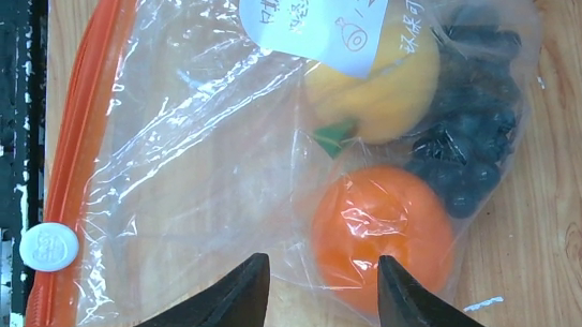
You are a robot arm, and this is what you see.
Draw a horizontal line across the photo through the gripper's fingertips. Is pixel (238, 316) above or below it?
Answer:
below
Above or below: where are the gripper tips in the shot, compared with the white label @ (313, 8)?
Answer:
below
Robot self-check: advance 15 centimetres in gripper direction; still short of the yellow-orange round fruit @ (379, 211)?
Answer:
no
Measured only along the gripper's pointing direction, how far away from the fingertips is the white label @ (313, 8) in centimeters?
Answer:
about 6.8 centimetres
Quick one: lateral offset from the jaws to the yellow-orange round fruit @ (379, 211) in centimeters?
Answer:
right by 2.7 centimetres
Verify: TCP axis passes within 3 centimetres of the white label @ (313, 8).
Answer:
no
